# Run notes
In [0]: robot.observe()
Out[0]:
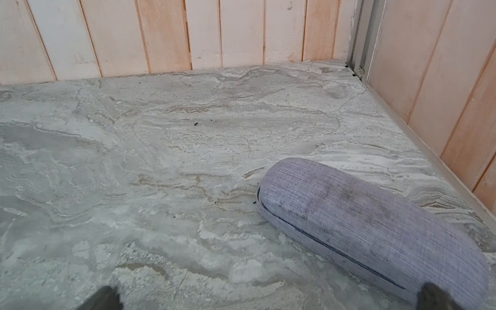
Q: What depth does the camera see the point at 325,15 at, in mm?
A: approx. 466 millimetres
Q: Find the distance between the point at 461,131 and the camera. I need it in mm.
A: approx. 334 millimetres
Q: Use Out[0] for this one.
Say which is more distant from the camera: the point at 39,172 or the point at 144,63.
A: the point at 144,63
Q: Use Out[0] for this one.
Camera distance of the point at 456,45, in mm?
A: approx. 324 millimetres
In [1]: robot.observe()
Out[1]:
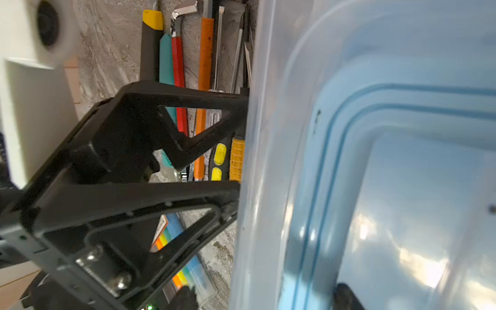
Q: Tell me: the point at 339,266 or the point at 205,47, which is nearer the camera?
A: the point at 339,266
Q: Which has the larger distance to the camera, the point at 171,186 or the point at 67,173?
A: the point at 67,173
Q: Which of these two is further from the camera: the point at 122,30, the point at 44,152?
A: the point at 122,30
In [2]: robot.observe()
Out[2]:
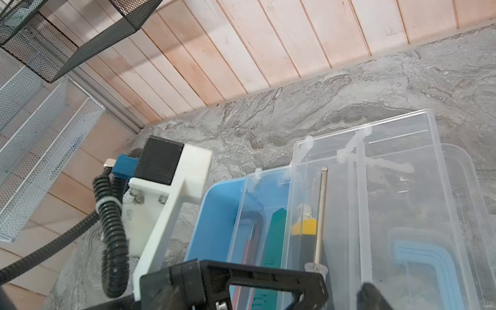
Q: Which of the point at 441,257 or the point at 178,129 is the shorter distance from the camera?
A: the point at 441,257
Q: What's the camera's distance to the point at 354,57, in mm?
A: approx. 547 millimetres
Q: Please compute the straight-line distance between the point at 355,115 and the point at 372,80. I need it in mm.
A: approx. 67 millimetres
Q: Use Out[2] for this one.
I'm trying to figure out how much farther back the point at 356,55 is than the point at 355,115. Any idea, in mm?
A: approx. 94 millimetres
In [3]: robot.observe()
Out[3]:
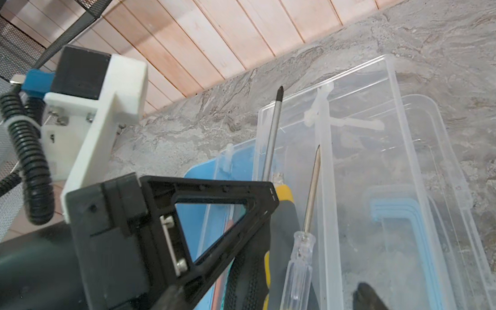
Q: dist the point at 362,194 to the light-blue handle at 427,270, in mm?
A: approx. 91 millimetres
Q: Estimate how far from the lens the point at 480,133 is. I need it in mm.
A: approx. 278 millimetres
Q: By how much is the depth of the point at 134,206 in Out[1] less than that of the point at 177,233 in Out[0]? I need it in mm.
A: 118 millimetres
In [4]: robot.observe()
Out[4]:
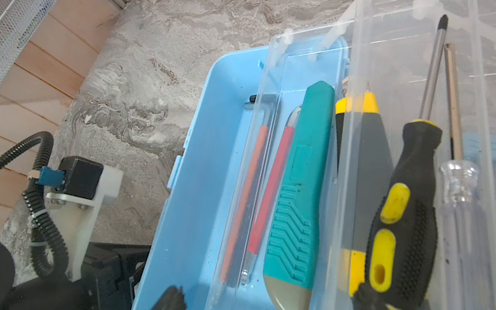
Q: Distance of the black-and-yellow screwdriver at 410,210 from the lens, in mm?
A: approx. 126 millimetres
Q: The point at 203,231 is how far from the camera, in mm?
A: approx. 323 millimetres
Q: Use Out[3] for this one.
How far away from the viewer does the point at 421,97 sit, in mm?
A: approx. 334 millimetres
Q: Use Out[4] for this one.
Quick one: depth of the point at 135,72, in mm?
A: approx. 572 millimetres
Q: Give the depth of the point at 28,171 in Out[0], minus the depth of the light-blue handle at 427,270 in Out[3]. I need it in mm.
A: 43 millimetres
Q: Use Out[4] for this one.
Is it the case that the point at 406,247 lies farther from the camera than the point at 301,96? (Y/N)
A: N
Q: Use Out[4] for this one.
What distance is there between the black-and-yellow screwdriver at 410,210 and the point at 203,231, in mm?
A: approx. 234 millimetres
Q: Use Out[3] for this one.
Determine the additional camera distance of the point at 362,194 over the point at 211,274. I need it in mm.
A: approx. 172 millimetres
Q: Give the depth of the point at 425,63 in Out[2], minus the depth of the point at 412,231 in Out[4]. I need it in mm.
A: 300 millimetres
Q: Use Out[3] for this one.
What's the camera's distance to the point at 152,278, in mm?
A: approx. 132 millimetres
